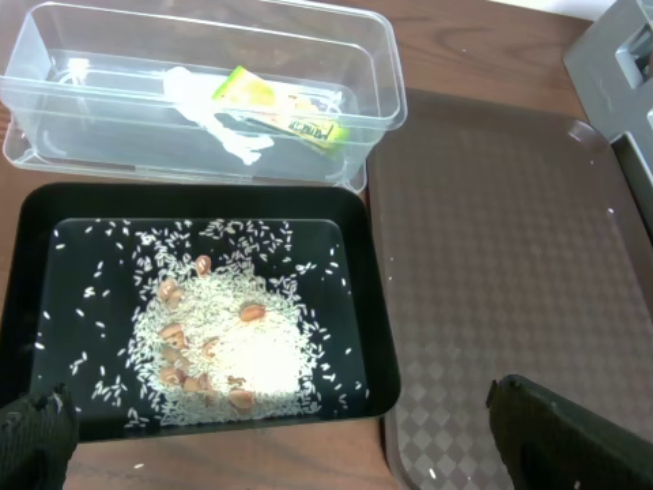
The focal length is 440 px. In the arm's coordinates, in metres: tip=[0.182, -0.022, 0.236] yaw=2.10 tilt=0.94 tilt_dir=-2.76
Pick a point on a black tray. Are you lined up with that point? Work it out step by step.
Black tray: pixel (63, 208)
Where the gripper would land, going straight down: (209, 449)
Error right in the picture ≈ -0.132 m
Error up in the picture ≈ 0.174 m
Picture right, in the arm's axes = (cos(yaw), sin(yaw)) = (cos(2.10), sin(2.10)) = (-0.505, 0.863)
Picture up, in the arm's axes = (-sin(yaw), cos(yaw)) = (-0.863, -0.505)
Move = error right × picture right + error up × picture up = -0.132 × (-0.505, 0.863) + 0.174 × (-0.863, -0.505) = (-0.084, -0.202) m
Target = tip + move = (0.182, -0.022) + (-0.084, -0.202) = (0.098, -0.224) m
Distance to move = √((-0.084)² + (-0.202)²) = 0.219 m
Lined up (within 0.02 m)? 0.219 ≥ 0.02, so no
